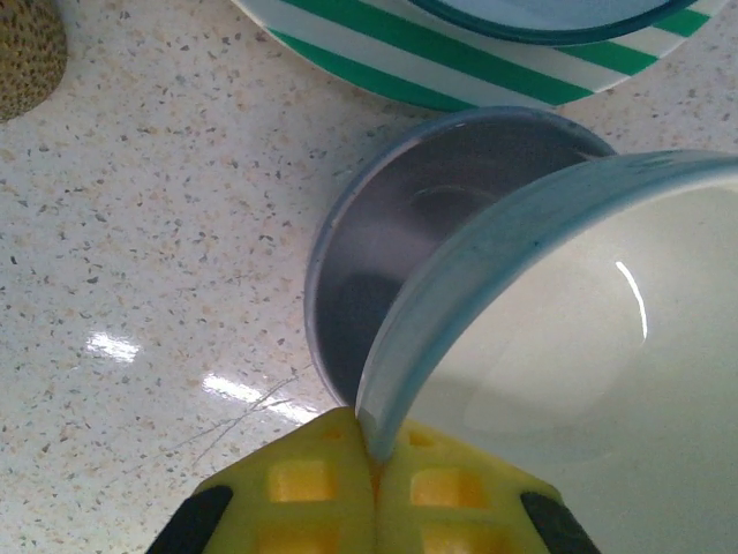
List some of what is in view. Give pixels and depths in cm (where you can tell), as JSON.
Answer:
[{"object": "cream bowl", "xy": [577, 335], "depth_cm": 13.0}, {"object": "lavender cup", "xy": [404, 231]}]

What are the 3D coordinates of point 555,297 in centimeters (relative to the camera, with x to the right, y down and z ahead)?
(5.2, 0.6, 12.5)

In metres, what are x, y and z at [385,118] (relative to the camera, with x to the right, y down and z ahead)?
(0.007, -0.063, 0.179)

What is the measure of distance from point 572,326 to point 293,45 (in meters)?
0.12

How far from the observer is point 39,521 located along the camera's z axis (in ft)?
0.68

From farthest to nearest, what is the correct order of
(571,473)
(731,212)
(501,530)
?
(571,473) > (731,212) > (501,530)

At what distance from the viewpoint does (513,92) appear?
164mm

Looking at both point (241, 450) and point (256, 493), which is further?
point (241, 450)

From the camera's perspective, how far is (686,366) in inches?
4.96

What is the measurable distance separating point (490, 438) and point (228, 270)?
0.392 ft

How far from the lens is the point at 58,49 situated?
14.2 cm

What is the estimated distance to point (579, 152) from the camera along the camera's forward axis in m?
0.14

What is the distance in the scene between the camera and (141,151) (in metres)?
0.17

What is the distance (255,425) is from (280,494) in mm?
150

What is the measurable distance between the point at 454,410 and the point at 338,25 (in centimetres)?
12.7

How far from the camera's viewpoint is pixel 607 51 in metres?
0.16

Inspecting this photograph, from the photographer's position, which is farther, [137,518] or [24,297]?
[137,518]

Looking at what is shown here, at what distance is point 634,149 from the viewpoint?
199mm
